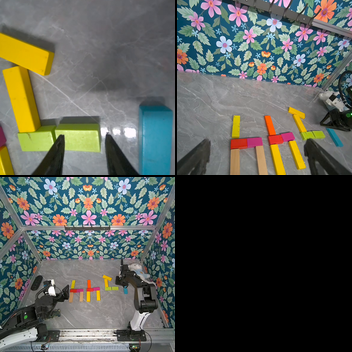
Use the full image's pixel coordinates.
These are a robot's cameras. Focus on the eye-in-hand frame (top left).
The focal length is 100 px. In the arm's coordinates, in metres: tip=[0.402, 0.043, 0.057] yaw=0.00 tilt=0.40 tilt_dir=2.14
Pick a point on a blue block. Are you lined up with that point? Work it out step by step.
Blue block: pixel (155, 135)
Going straight down, the gripper lands at: (88, 118)
Error right in the picture ≈ 0.077 m
Error up in the picture ≈ -0.004 m
Picture right, in the arm's axes = (cos(yaw), sin(yaw)) = (cos(0.00), sin(0.00)) = (1.000, 0.000)
Picture up, in the arm's axes = (-sin(yaw), cos(yaw)) = (0.000, 1.000)
Move = error right · picture right + error up · picture up = 0.077 · (1.000, 0.000) + (-0.004) · (0.000, 1.000) = (0.077, -0.004) m
Goal = tip + move = (0.402, 0.043) + (0.077, -0.004) = (0.479, 0.039) m
Length of the move = √(0.077² + (-0.004)²) = 0.077 m
Lined up (within 0.02 m)? 0.077 ≥ 0.02, so no
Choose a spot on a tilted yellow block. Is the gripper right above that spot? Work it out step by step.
Tilted yellow block: pixel (21, 53)
Going straight down, the gripper lands at: (88, 118)
Error right in the picture ≈ -0.090 m
Error up in the picture ≈ 0.082 m
Picture right, in the arm's axes = (cos(yaw), sin(yaw)) = (cos(0.00), sin(0.00)) = (1.000, 0.000)
Picture up, in the arm's axes = (-sin(yaw), cos(yaw)) = (0.000, 1.000)
Move = error right · picture right + error up · picture up = -0.090 · (1.000, 0.000) + 0.082 · (0.000, 1.000) = (-0.090, 0.082) m
Goal = tip + move = (0.402, 0.043) + (-0.090, 0.082) = (0.312, 0.125) m
Length of the move = √((-0.090)² + 0.082²) = 0.122 m
Lined up (within 0.02 m)? 0.122 ≥ 0.02, so no
